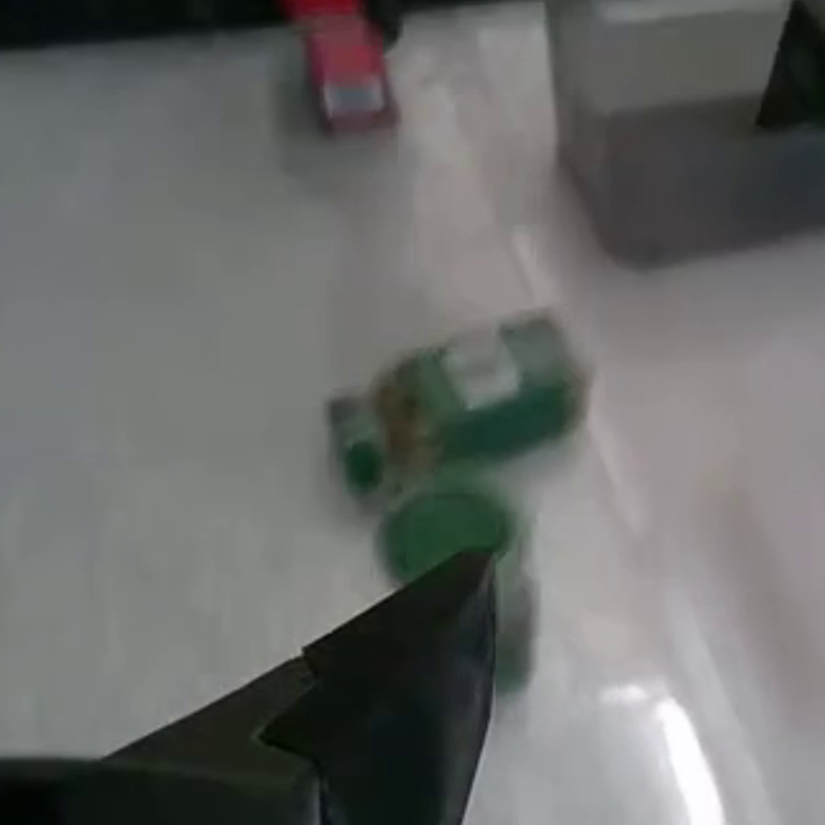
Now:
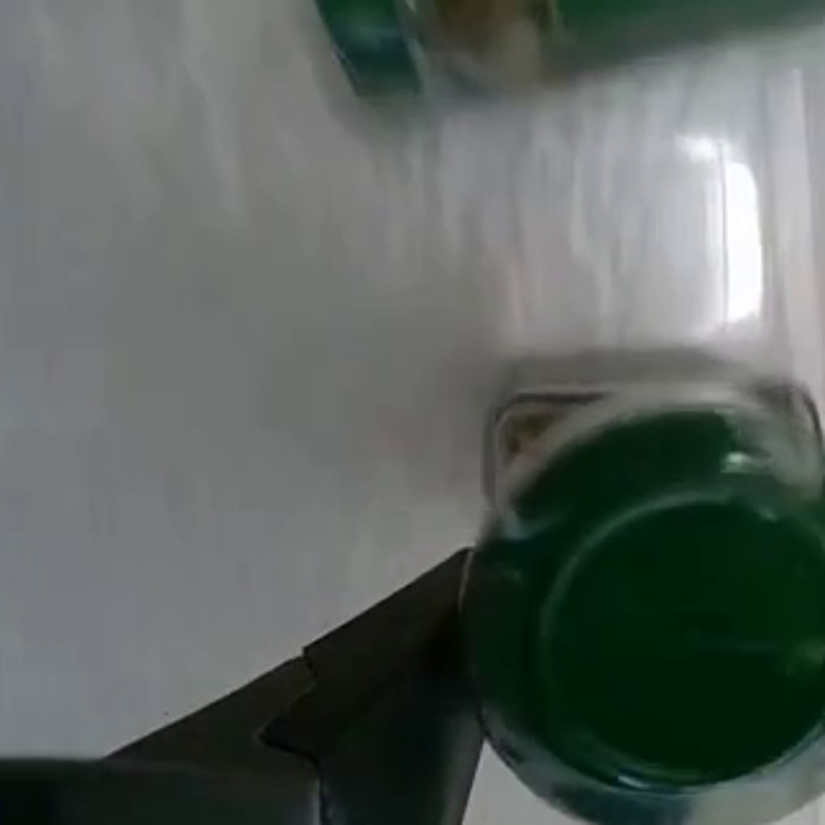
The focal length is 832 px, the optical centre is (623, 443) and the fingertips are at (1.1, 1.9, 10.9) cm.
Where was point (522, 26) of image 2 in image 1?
[424, 448]
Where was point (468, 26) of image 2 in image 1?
[398, 450]
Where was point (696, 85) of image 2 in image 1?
[505, 473]
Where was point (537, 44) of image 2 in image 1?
[427, 452]
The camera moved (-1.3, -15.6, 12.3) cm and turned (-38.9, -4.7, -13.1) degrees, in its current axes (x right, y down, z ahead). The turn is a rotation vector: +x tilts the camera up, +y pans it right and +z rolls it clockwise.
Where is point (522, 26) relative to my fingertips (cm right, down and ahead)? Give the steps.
Match in image 1: (424, 448)
Lens distortion: small
Corrected for the turn = (424, 448) rotated by (38.9, 4.7, 13.1) degrees = (533, -266)
Shift in y = -266 - 26 = -292 px
Pixels from centre = -266 - 443 = -709 px
Depth = (focal length × move down - pixels from centre × move ahead) / shift = (832 × (-15.6) - (-709) × 12.3) / (-292) = (-12979.2 - (-8720.7)) / (-292) = -4258.5 / (-292) = 14.6 cm
Right of the camera = (x - centre x) × depth / focal length = (522 - 623) × 14.6 / 832 = -1.8 cm
Down from the camera = (y - centre y) × depth / focal length = (26 - 443) × 14.6 / 832 = -7.3 cm
Offset = (right, down, depth) - fingertips = (-1.8, -7.3, 14.6) - (1.1, 1.9, 10.9) = (-2.9, -9.2, 3.7) cm
Between the fingers? no
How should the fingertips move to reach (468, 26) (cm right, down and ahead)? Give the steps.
Match in image 1: (398, 450)
Lens distortion: small
Corrected for the turn = (398, 450) rotated by (38.9, 4.7, 13.1) degrees = (501, -270)
Shift in y = -270 - 26 = -296 px
Pixels from centre = -270 - 443 = -713 px
Depth = (focal length × move down - pixels from centre × move ahead) / shift = (832 × (-15.6) - (-713) × 12.3) / (-296) = (-12979.2 - (-8769.9)) / (-296) = -4209.3 / (-296) = 14.2 cm
Right of the camera = (x - centre x) × depth / focal length = (468 - 623) × 14.2 / 832 = -2.6 cm
Down from the camera = (y - centre y) × depth / focal length = (26 - 443) × 14.2 / 832 = -7.1 cm
Offset = (right, down, depth) - fingertips = (-2.6, -7.1, 14.2) - (1.1, 1.9, 10.9) = (-3.7, -9.0, 3.3) cm
Between the fingers? no
